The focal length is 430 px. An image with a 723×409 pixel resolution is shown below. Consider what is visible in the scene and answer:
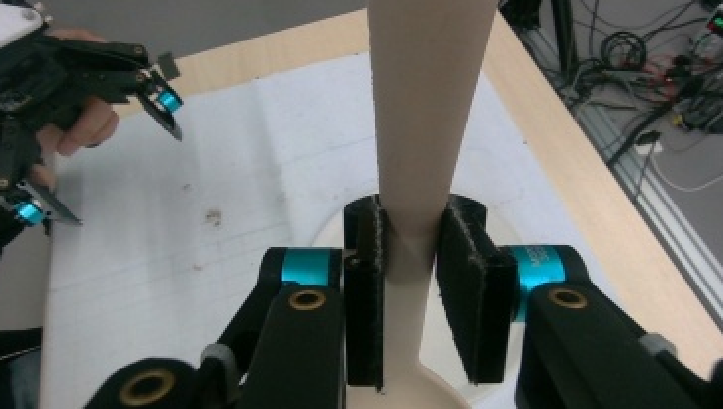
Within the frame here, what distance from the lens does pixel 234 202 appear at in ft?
1.474

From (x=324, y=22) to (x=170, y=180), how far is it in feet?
1.001

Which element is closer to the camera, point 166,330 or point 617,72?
point 166,330

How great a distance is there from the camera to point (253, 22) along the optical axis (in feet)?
5.080

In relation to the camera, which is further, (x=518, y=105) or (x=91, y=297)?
(x=518, y=105)

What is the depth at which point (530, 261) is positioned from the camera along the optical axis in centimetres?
8.0

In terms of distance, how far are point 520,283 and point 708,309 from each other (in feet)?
4.129

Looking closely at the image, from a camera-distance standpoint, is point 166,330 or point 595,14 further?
point 595,14

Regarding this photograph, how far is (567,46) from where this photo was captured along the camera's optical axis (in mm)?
1293

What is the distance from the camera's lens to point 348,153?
46.8 centimetres

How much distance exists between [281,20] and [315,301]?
5.383 feet

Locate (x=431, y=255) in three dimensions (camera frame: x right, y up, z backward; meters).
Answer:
(0.018, -0.013, -0.107)

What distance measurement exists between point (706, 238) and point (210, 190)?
49.00 inches

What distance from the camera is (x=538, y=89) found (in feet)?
1.693

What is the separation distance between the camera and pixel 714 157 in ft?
3.963

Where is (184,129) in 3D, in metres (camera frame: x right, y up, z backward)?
(-0.205, 0.087, -0.502)

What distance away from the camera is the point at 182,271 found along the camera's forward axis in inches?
16.32

